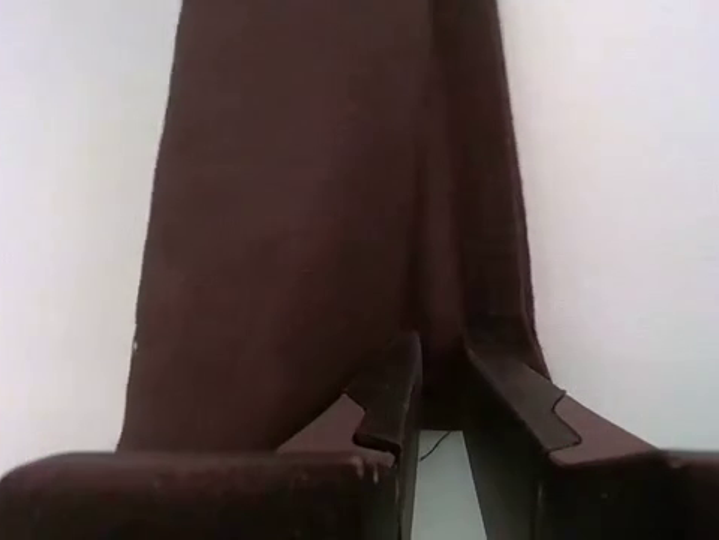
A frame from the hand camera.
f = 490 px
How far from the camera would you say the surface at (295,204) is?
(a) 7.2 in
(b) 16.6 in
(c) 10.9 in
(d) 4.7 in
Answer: d
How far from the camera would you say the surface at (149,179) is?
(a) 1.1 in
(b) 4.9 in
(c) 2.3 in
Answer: b
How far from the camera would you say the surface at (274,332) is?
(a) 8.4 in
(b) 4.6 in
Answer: b
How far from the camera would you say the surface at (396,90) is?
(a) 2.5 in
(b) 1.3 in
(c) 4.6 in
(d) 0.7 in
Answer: c
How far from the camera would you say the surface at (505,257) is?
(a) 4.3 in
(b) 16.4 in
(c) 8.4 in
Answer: a
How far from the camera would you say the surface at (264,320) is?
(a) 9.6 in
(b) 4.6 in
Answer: b
